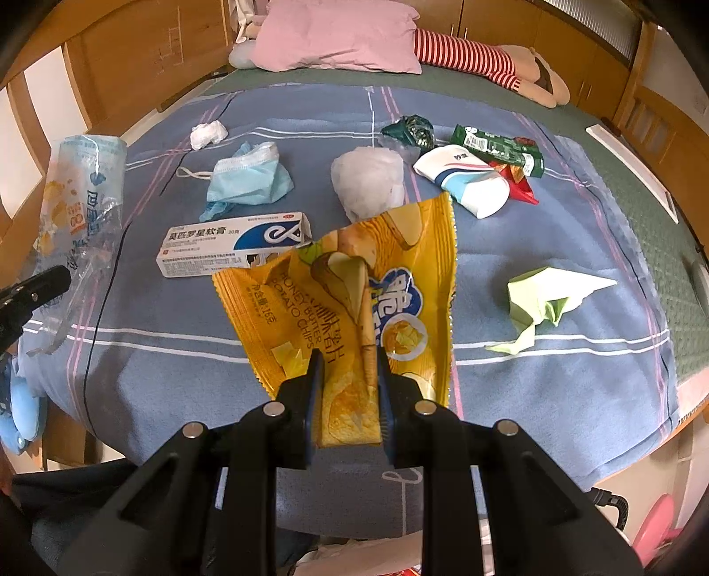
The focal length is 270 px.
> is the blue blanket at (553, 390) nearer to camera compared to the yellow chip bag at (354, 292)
no
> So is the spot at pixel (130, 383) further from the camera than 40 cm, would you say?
no
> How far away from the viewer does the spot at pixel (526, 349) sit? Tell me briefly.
About 18.3 cm from the camera.
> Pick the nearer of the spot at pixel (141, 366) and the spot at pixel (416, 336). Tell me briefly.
Going with the spot at pixel (416, 336).
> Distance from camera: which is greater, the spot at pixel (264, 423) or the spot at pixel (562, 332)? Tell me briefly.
the spot at pixel (562, 332)
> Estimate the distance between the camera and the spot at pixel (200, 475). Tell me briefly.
That's 5.0 cm.
